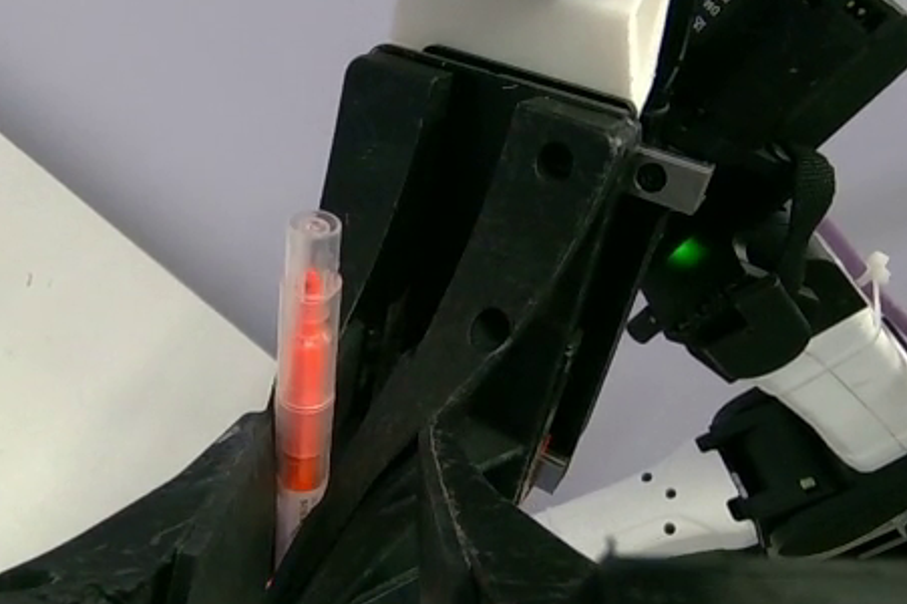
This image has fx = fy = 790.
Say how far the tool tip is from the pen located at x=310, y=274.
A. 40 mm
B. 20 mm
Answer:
A.
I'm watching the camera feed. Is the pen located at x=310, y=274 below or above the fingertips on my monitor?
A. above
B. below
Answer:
A.
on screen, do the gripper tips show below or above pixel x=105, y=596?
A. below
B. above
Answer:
B.
